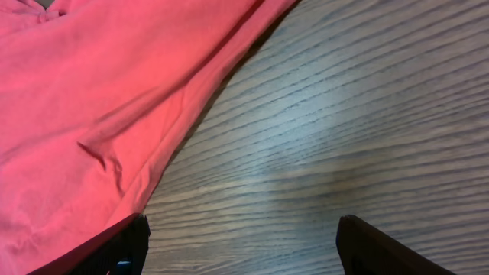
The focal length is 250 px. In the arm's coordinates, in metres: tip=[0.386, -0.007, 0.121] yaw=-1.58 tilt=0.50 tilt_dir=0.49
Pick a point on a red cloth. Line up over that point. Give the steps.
Red cloth: at (116, 66)
Going straight down, the gripper lands at: (280, 176)
Gap right in the picture ≈ -0.172 m
Gap up in the picture ≈ 0.109 m
Picture right, in the arm's axes = (cos(yaw), sin(yaw)) = (cos(-1.58), sin(-1.58)) = (-0.009, -1.000)
Picture up, in the arm's axes = (-sin(yaw), cos(yaw)) = (1.000, -0.009)
Move = gap right * picture right + gap up * picture up = -0.172 * (-0.009, -1.000) + 0.109 * (1.000, -0.009) = (0.111, 0.171) m
Goal = tip + move = (0.386, -0.007) + (0.111, 0.171) = (0.497, 0.164) m
Distance to move = sqrt(0.111^2 + 0.171^2) = 0.204 m
Already lined up (within 0.02 m)? 0.204 >= 0.02, so no
